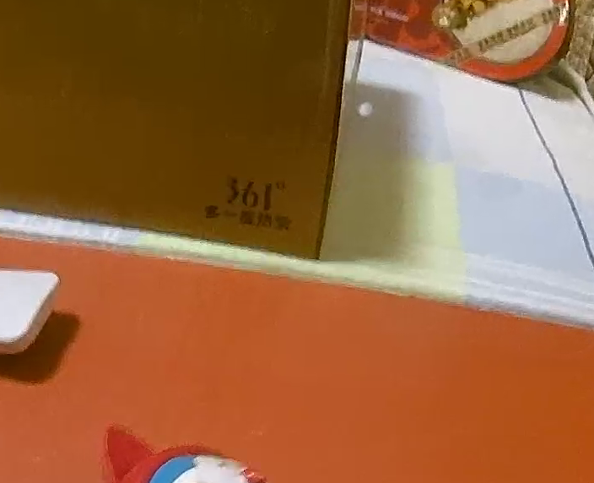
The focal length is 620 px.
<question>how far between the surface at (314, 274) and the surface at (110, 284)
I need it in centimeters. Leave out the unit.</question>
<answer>8.7</answer>
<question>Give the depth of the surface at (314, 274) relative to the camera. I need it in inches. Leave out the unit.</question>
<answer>10.8</answer>
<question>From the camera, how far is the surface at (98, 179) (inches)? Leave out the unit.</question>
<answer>10.6</answer>
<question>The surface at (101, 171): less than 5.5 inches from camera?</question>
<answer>No.</answer>
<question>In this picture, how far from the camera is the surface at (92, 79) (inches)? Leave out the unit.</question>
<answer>9.4</answer>
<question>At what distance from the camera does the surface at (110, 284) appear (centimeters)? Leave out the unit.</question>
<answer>25.5</answer>
